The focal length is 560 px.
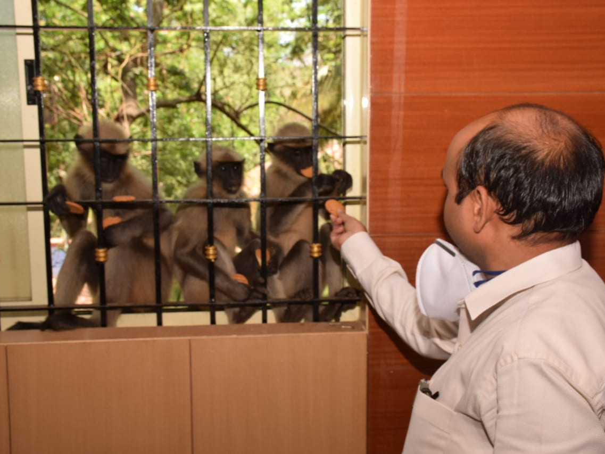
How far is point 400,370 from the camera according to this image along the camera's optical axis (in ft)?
8.05

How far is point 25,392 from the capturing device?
2.33m

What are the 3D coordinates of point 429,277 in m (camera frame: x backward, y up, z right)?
(-1.52, -0.14, 0.34)

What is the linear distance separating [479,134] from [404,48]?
1188 millimetres

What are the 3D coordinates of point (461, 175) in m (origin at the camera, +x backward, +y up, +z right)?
(-1.28, 0.12, 0.36)

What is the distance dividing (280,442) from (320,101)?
2171 mm

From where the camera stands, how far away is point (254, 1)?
450cm

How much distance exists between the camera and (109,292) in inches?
135

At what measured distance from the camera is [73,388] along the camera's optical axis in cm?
235

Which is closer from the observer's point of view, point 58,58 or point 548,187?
point 548,187

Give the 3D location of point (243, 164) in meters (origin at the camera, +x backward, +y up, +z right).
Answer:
(-3.75, 0.42, -0.39)

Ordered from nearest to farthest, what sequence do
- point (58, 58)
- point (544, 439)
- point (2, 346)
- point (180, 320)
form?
point (544, 439)
point (2, 346)
point (180, 320)
point (58, 58)

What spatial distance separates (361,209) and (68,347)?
56.5 inches

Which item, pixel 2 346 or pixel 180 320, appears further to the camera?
pixel 180 320

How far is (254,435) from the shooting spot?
243 cm

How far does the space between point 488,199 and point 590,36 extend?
1.54 metres

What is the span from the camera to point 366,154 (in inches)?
94.3

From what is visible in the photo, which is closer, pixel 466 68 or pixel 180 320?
pixel 466 68

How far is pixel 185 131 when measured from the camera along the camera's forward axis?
5.02 metres

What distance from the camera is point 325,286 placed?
3.52m

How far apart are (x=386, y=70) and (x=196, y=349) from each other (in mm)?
1415

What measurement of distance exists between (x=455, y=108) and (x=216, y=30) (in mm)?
1050

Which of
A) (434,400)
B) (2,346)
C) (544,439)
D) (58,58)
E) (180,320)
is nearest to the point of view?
(544,439)
